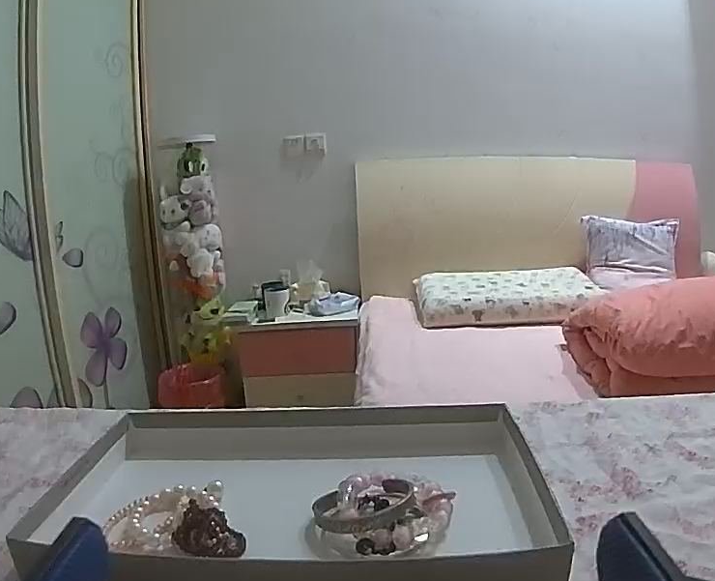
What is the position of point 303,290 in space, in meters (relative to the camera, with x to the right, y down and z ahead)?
(-0.211, -0.001, 2.349)

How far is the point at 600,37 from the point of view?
2289 millimetres

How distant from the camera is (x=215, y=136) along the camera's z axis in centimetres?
233.0

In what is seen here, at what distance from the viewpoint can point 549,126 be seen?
2360 millimetres

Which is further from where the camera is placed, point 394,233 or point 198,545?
point 394,233

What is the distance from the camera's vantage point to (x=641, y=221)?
7.608 feet

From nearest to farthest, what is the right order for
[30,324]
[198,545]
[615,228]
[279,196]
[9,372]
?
1. [198,545]
2. [9,372]
3. [30,324]
4. [615,228]
5. [279,196]

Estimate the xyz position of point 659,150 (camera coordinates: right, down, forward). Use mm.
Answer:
(1327, -652, 2349)

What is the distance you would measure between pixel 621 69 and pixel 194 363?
2.210m

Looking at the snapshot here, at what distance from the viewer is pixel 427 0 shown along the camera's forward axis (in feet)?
7.534

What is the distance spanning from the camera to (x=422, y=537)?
0.334 meters

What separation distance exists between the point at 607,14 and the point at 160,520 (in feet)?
8.724

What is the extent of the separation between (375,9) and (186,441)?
7.440ft

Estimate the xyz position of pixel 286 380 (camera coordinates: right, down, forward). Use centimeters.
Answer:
(-26.8, 33.6, 221.5)

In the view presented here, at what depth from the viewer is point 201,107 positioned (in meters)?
2.398

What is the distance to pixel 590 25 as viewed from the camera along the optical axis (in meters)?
2.281

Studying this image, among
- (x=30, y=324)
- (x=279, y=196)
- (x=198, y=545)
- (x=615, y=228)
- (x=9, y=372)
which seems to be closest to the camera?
(x=198, y=545)

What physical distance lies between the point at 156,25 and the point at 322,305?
56.97 inches

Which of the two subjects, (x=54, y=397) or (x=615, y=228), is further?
(x=615, y=228)

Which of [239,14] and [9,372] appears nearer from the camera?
[9,372]

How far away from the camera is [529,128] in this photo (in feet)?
7.763

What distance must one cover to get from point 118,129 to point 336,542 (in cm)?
219.9

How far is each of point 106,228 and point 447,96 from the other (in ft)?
4.731
